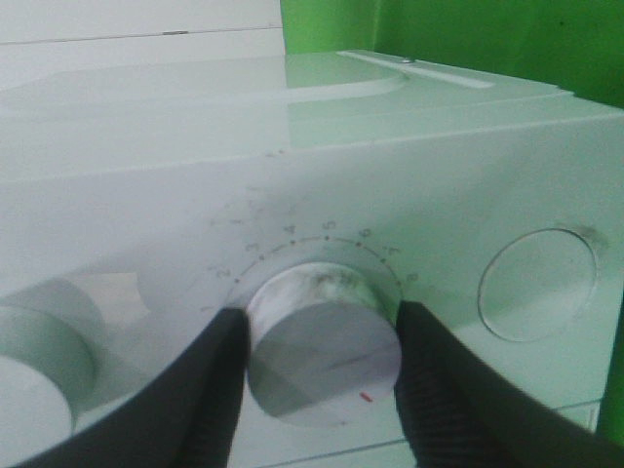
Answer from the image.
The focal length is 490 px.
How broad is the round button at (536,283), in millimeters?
A gripper closing on the round button at (536,283) needs an opening of about 35mm.
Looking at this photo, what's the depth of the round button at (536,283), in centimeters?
The depth of the round button at (536,283) is 13.5cm.
